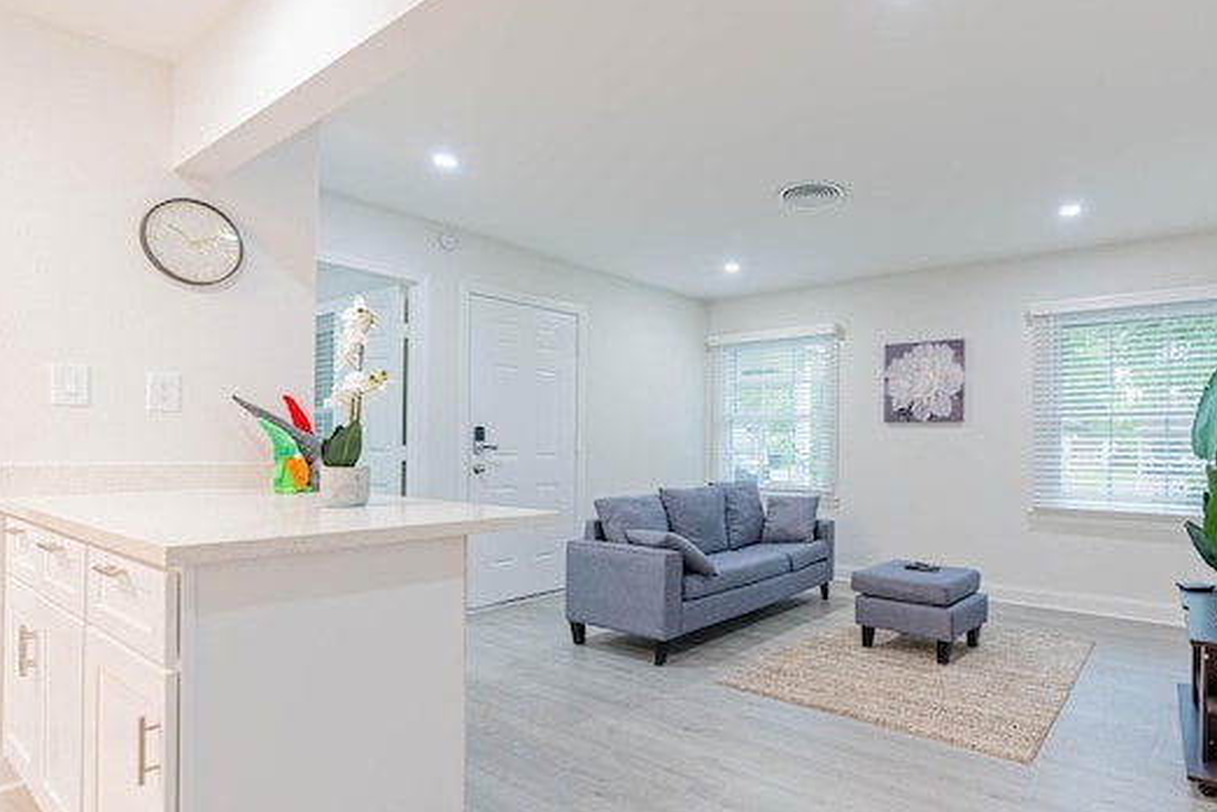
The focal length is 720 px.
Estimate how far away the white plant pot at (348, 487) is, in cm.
194.7
